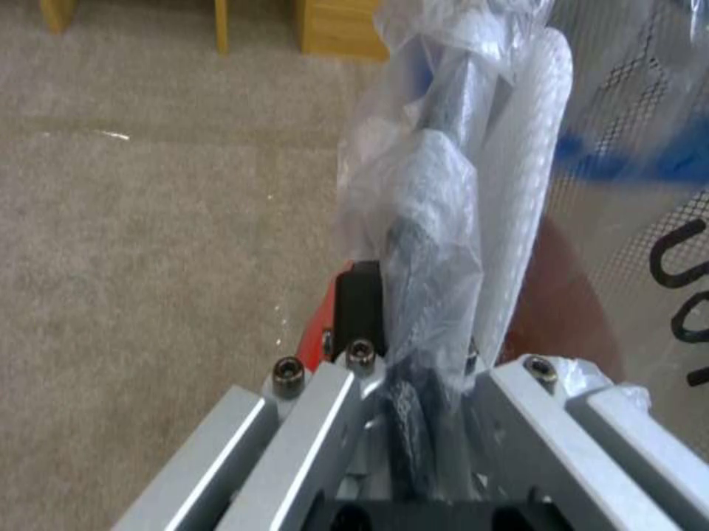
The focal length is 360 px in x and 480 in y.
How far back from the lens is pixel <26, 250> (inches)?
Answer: Roughly 19.5 in.
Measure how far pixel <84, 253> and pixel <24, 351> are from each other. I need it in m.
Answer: They're about 0.120 m apart.
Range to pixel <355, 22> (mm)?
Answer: The depth is 835 mm.
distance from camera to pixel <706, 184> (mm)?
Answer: Close to 164 mm.
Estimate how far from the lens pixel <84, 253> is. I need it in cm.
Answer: About 51.0 cm.
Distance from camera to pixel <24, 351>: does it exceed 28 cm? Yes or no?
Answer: yes
